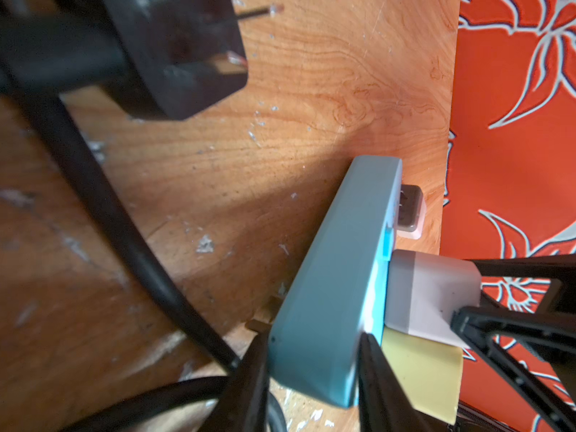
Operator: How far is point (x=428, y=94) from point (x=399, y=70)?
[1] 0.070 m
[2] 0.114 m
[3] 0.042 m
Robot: 2
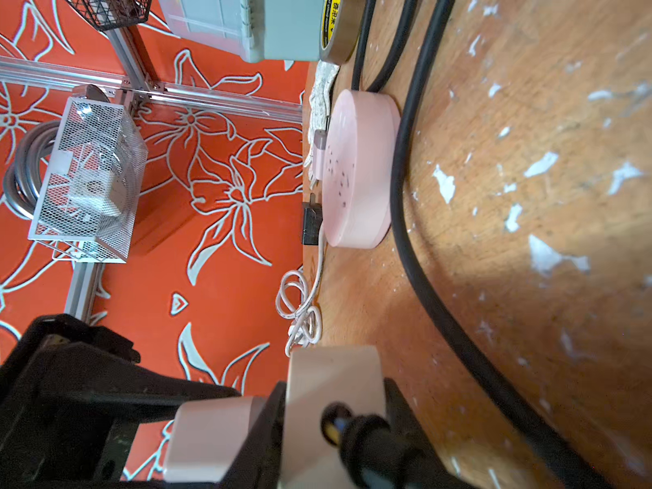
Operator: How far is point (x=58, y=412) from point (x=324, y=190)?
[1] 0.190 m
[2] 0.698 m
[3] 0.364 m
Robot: 1
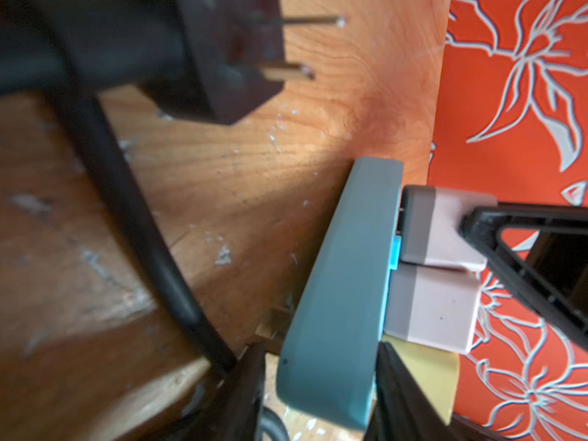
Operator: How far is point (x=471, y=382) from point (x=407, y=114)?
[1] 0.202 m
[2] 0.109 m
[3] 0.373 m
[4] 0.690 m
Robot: 4
